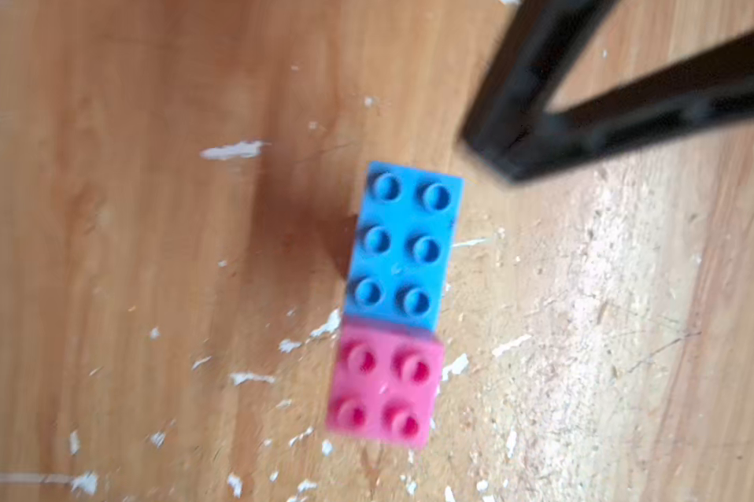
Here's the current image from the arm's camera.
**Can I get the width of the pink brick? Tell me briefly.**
1.2 in or so.

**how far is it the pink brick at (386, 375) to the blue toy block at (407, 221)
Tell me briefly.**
Approximately 1.8 in.

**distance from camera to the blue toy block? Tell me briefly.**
Somewhere near 6.6 in.

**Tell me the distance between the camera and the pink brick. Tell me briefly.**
Approximately 6.2 in.

